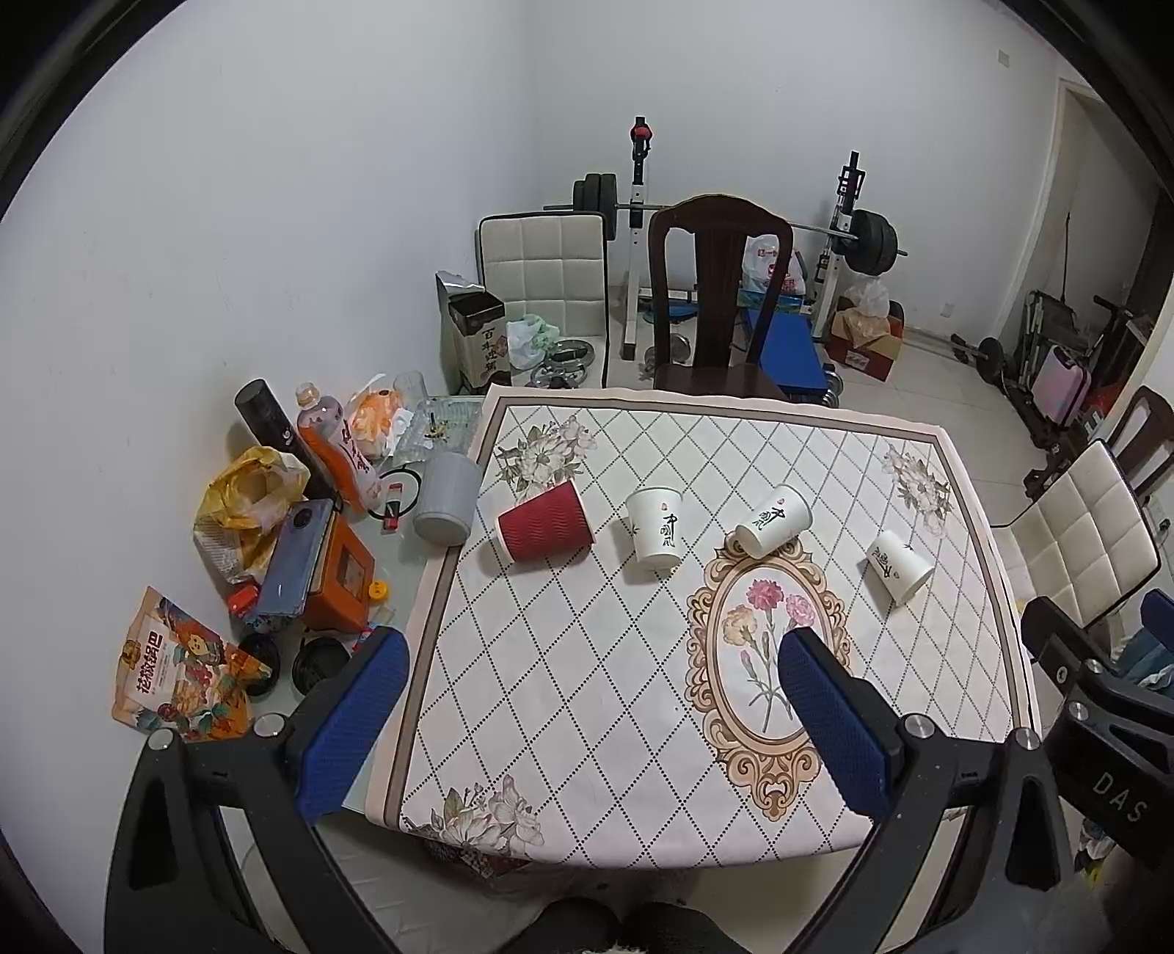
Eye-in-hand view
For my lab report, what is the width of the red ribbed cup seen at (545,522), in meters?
about 0.102 m
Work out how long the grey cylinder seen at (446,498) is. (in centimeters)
about 12.5 cm
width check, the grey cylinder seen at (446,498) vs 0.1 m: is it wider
no
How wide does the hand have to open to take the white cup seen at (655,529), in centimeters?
about 5.4 cm
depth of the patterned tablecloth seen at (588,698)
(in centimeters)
about 46.7 cm
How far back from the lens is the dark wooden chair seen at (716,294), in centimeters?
about 118.1 cm
